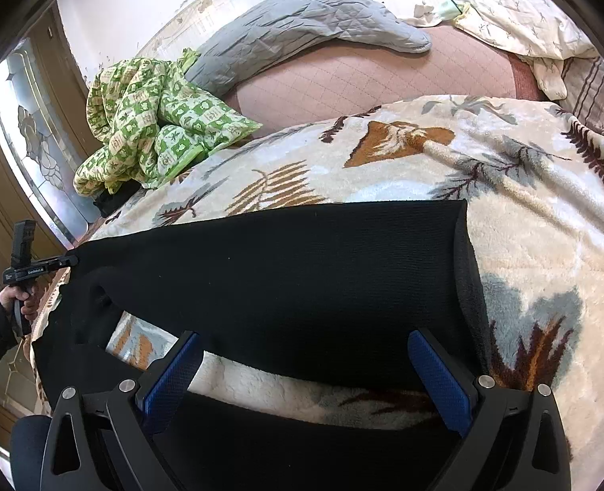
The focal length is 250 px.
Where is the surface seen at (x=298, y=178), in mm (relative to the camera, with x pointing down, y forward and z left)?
(-72, 257, 3)

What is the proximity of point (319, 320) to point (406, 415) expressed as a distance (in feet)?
0.199

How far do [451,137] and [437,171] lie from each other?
3.07 inches

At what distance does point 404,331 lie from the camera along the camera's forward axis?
3.89 inches

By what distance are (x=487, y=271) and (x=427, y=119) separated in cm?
25.7

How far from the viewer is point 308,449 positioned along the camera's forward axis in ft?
0.243

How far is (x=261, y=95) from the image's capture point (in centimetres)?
47.4

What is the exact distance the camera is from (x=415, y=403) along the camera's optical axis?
7.7 cm

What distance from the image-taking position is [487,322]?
8.4cm

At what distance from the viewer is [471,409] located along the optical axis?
4.7 cm

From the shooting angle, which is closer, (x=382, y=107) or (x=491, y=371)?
(x=491, y=371)

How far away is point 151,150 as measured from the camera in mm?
482

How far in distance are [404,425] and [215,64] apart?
2.101 feet

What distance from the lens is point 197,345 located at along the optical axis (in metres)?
0.102

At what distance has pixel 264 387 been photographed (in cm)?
10.5

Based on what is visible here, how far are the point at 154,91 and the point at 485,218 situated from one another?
0.671 meters

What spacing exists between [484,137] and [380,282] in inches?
8.32

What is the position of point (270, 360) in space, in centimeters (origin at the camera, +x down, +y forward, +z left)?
(5.8, 11.4, 1.6)

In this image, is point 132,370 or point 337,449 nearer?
point 337,449

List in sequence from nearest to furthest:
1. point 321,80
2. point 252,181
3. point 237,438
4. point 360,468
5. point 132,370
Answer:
point 360,468, point 237,438, point 132,370, point 252,181, point 321,80

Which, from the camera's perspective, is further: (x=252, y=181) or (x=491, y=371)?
(x=252, y=181)

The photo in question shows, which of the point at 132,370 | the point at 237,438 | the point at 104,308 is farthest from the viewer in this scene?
the point at 104,308

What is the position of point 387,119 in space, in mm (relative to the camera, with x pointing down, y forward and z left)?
(-181, 303, -121)
